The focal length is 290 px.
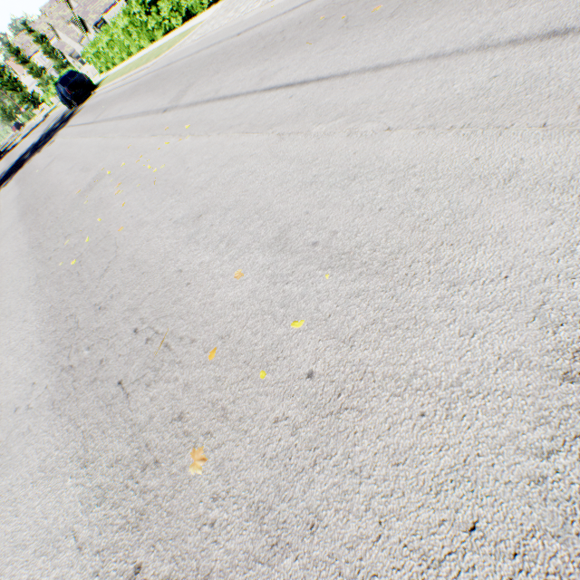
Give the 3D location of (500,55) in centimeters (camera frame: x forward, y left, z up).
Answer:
(213, -155, 172)

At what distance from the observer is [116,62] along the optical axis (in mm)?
21703

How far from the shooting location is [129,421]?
1.97 meters

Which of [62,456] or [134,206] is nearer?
[62,456]

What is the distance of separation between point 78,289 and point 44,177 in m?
9.64

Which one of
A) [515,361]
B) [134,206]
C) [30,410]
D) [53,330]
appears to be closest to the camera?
[515,361]

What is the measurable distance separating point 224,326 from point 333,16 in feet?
16.6

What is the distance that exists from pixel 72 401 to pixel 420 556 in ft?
8.72

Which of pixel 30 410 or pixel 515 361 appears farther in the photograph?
pixel 30 410

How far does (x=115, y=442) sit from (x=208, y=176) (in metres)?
2.84

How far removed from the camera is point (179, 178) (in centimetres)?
390

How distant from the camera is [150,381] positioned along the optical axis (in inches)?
81.7

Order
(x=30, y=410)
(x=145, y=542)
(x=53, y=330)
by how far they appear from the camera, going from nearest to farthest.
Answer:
(x=145, y=542)
(x=30, y=410)
(x=53, y=330)

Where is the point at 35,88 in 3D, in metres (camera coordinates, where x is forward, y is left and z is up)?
(76.50, 67.06, 53.19)

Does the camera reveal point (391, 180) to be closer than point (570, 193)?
No

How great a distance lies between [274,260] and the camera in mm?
2125

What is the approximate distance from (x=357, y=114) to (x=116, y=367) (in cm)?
301

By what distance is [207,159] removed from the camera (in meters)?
3.78

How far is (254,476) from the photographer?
140 centimetres

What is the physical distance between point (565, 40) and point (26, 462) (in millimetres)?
4904

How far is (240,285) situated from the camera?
2.16 meters

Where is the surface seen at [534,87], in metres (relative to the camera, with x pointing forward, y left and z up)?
(1.83, -1.54, 1.28)

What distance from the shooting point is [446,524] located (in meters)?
1.01
